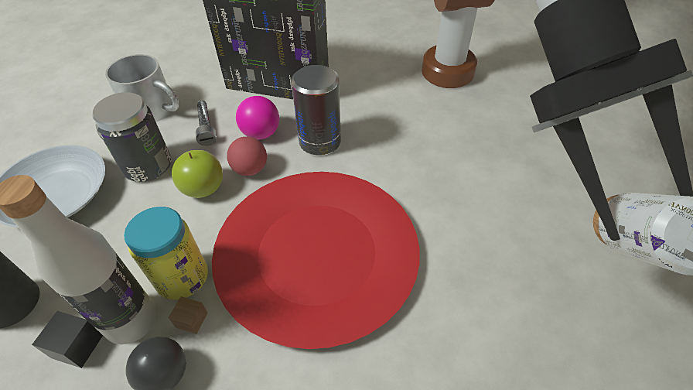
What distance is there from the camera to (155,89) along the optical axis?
70.5 centimetres

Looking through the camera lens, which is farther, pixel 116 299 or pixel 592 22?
pixel 116 299

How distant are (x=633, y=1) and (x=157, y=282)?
3.611ft

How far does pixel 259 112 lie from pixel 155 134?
0.481 feet

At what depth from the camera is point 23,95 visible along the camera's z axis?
788 millimetres

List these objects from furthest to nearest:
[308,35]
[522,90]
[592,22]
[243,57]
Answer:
[522,90]
[243,57]
[308,35]
[592,22]

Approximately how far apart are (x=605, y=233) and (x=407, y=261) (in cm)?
21.5

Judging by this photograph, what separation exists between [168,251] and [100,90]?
0.48m

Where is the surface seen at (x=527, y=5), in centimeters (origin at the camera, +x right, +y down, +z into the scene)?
(39.5, -41.2, 97.0)

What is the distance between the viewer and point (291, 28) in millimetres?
665

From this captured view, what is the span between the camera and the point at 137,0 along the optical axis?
1006 millimetres

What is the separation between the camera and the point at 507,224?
59.6 cm

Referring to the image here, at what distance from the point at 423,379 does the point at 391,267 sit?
132mm

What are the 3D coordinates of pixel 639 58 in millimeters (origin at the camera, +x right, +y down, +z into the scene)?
(240, -112, 366)

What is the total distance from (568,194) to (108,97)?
0.65m

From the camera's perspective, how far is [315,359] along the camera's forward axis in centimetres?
48.4

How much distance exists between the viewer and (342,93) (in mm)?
781

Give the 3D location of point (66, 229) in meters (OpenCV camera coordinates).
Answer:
(-0.237, 0.029, 0.378)

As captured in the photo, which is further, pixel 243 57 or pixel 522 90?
pixel 522 90

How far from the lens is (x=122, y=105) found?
58.7 centimetres

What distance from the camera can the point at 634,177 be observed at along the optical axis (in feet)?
2.12

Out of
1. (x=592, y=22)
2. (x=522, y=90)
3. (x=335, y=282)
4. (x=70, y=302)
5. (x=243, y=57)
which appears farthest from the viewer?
(x=522, y=90)
